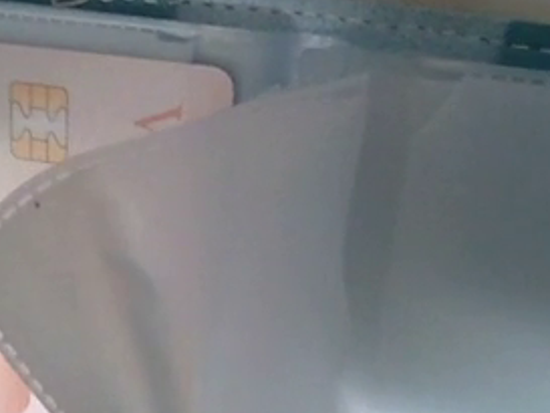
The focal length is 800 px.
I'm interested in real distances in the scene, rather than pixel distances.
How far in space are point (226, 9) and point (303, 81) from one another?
0.048ft

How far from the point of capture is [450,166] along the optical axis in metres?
0.111

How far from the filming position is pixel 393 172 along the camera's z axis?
0.112m

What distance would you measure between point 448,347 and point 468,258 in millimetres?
14

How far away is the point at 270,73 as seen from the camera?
0.111 metres

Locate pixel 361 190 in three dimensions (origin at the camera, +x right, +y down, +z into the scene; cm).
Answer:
(1.2, -0.2, 11.4)

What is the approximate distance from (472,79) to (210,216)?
1.53 inches

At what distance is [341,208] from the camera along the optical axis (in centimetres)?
11.4

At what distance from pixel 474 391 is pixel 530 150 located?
3.6 cm

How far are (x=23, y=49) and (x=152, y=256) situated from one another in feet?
0.119

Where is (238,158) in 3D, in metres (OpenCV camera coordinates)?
(-0.005, -0.007, 0.109)

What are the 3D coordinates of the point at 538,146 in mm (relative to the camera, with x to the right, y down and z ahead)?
(34, -8, 109)

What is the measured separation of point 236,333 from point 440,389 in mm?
32

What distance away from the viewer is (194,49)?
11.2 centimetres

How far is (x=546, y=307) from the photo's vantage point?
0.115 meters

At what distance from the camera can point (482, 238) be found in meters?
0.113

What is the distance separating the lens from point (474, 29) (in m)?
0.107

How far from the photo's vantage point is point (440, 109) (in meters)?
0.110
